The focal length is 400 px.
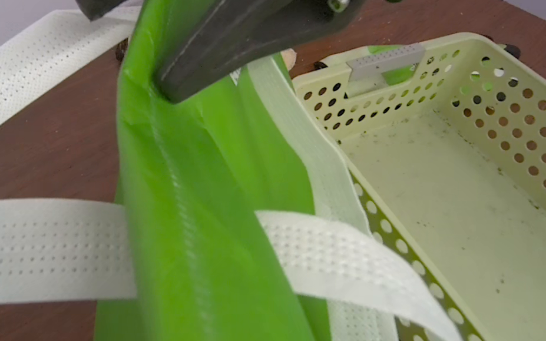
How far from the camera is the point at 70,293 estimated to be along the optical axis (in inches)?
3.15

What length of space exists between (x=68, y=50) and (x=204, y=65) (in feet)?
0.23

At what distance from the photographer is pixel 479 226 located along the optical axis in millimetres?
393

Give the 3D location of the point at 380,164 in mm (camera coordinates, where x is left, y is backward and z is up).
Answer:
(-94, -411, 6)

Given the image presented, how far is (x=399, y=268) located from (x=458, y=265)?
0.944 feet

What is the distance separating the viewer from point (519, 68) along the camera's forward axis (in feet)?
1.32

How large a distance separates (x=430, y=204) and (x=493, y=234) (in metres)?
0.05

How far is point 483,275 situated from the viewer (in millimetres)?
365

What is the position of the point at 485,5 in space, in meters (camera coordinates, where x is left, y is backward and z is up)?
(-0.283, -0.635, 0.219)

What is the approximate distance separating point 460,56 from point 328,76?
15.0 centimetres

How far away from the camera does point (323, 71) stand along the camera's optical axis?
1.154 ft

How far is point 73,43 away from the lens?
137mm

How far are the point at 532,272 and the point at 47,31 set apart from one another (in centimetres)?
39.0

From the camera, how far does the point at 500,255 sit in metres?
0.38

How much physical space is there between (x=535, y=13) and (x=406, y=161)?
436mm

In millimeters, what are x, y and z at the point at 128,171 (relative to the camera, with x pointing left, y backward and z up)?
(30, -78, -1)

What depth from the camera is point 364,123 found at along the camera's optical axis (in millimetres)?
419

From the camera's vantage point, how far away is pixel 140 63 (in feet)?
0.33
